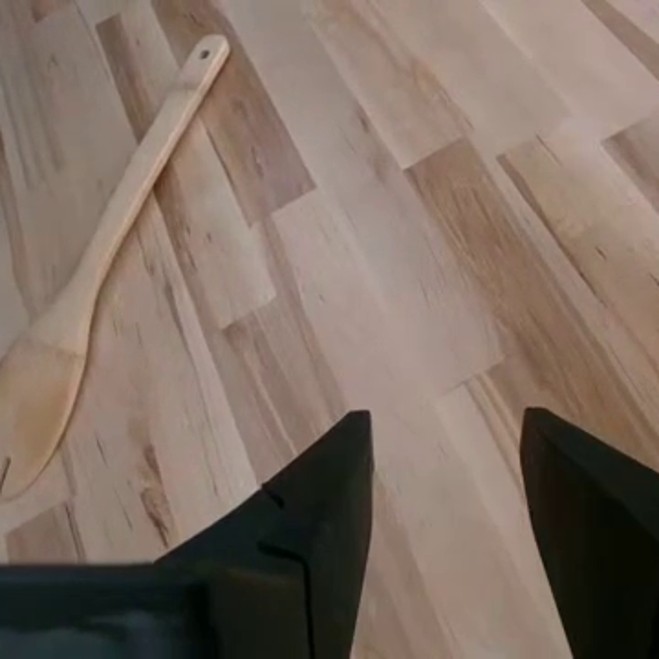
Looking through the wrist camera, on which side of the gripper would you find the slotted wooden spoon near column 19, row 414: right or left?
left
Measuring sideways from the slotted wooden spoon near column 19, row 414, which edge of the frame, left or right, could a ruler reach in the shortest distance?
left
